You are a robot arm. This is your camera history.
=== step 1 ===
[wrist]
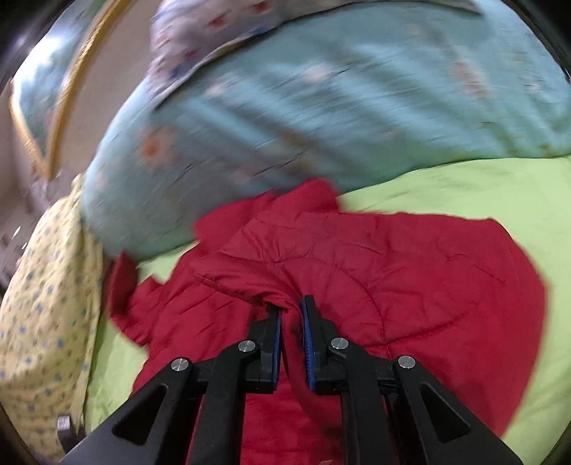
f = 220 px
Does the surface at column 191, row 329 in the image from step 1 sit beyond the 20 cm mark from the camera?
yes
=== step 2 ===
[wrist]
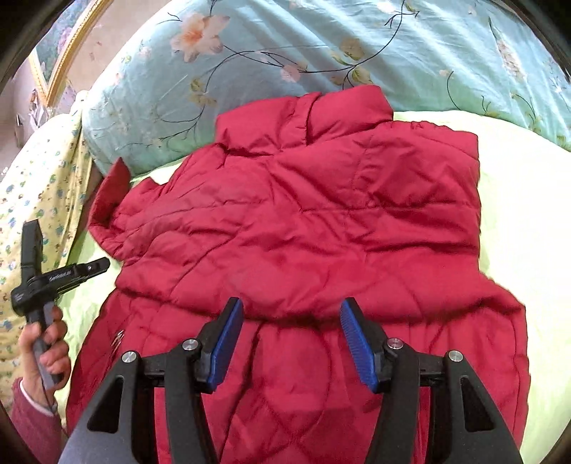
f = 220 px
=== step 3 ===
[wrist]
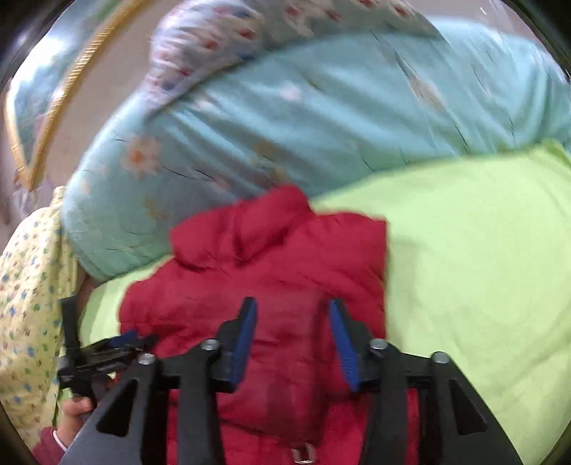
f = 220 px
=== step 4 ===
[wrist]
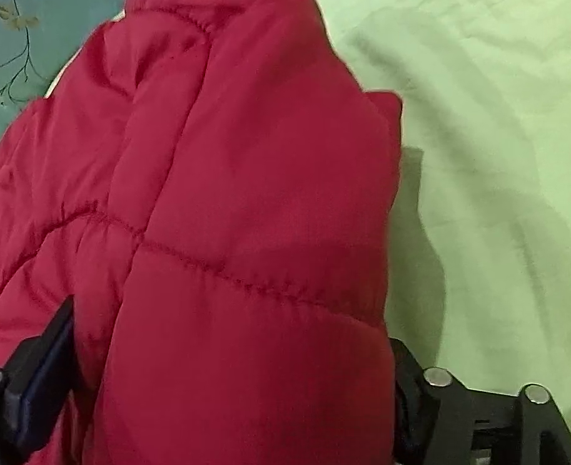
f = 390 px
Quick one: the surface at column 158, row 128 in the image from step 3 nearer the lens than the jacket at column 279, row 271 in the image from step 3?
no
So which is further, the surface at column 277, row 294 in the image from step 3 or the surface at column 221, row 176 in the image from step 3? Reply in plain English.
That's the surface at column 221, row 176 in the image from step 3.
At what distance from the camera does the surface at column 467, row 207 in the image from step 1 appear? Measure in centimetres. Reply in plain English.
Its depth is about 22.0 cm.
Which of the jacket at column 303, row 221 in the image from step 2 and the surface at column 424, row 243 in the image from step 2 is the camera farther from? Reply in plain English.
The jacket at column 303, row 221 in the image from step 2 lies farther out.
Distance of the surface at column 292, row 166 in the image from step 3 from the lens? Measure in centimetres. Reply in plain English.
Looks like 35.0 cm.
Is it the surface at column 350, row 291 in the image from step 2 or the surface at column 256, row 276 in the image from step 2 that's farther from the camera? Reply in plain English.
The surface at column 256, row 276 in the image from step 2, by depth.
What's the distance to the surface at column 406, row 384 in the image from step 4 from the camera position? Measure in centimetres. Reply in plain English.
Somewhere near 8.3 cm.
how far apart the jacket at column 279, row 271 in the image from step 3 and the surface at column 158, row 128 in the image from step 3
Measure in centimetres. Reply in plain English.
The distance is about 34.1 cm.
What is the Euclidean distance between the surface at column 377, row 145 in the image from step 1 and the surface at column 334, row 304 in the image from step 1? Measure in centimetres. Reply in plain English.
My estimate is 24.6 cm.
